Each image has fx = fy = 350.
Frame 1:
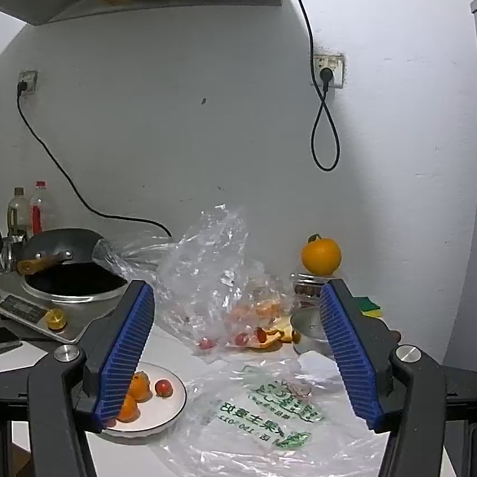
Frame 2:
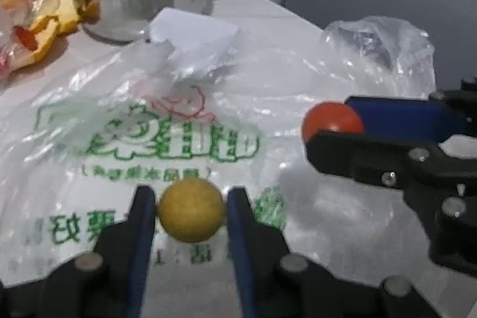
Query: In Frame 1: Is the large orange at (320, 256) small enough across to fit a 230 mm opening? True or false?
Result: True
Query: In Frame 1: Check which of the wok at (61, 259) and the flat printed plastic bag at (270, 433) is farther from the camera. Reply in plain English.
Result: Given the wok at (61, 259) and the flat printed plastic bag at (270, 433), the farther one from the lens is the wok.
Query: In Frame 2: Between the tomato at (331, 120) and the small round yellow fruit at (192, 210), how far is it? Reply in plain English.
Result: A string stretched from the small round yellow fruit at (192, 210) to the tomato at (331, 120) would measure 70 mm.
